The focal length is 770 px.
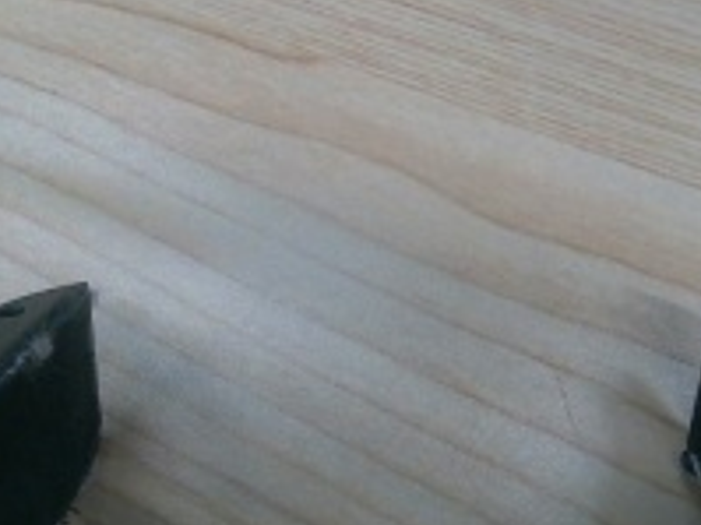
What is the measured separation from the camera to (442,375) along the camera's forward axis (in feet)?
0.353

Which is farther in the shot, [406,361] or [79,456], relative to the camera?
[406,361]

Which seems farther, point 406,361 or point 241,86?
point 241,86

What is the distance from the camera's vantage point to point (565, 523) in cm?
9.8

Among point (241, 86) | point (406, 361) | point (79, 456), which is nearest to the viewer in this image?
point (79, 456)

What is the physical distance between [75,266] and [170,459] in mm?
34

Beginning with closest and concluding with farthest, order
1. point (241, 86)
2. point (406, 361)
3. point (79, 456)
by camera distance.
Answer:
point (79, 456) → point (406, 361) → point (241, 86)

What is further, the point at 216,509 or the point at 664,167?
the point at 664,167

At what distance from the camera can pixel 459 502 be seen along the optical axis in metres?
0.099

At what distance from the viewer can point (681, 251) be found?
0.120m

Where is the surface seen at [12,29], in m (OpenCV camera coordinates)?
(-0.061, -0.042, 0.137)

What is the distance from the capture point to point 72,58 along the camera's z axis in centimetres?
13.4

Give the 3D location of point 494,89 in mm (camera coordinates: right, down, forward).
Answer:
(25, -30, 134)

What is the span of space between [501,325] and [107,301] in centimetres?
5.8

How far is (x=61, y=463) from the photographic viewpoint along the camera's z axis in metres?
0.079

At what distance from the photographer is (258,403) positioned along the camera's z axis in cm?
10.4

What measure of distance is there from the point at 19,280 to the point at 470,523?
73 millimetres

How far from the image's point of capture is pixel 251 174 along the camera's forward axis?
0.405 ft

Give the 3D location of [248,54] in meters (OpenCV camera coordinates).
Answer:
(-0.018, -0.037, 0.137)

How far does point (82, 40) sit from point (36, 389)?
0.275ft

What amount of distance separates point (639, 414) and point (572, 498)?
0.016 m

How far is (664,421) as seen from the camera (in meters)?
0.106

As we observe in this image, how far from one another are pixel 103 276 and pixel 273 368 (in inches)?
1.16
